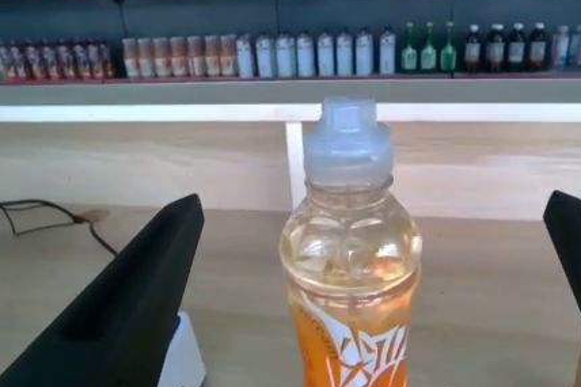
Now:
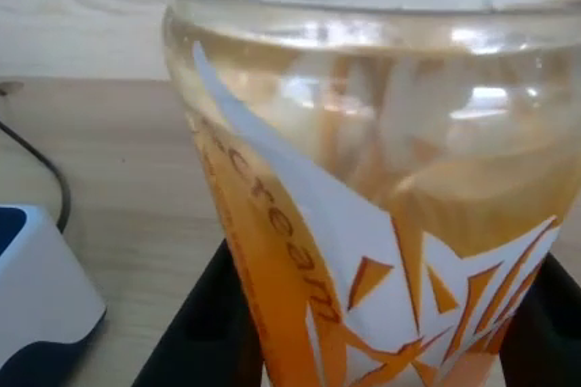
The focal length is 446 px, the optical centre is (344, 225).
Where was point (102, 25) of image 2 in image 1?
[174, 172]
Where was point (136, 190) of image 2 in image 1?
[211, 295]
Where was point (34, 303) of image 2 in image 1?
[181, 366]
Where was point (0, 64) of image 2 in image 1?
[93, 196]
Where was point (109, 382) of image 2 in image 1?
out of view
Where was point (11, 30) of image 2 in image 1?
[106, 174]
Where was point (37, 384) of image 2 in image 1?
out of view
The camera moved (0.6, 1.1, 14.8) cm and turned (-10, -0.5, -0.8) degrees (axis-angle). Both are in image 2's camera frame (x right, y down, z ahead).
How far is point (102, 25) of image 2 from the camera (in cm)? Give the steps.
Match in image 1: (174, 172)
Lens distortion: small
Without the rotation = (174, 172) rotated by (10, 0.5, 0.8) degrees = (174, 88)
Shift in x = 174 - 102 = 72 px
Pixels from centre = 174 - 344 = -170 px
Depth = (focal length * move right - pixels from centre * move ahead) / shift = (446 * 0.6 - (-170) * 14.8) / 72 = (267.6 - (-2516)) / 72 = 2783.6 / 72 = 38.7 cm
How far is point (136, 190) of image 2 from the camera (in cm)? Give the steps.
Match in image 1: (211, 295)
Lens distortion: small
Without the rotation = (211, 295) rotated by (10, 0.5, 0.8) degrees = (216, 215)
Shift in x = 216 - 136 = 80 px
Pixels from centre = 216 - 344 = -128 px
Depth = (focal length * move right - pixels from centre * move ahead) / shift = (446 * 0.6 - (-128) * 14.8) / 80 = (267.6 - (-1894.4)) / 80 = 2162 / 80 = 27.0 cm
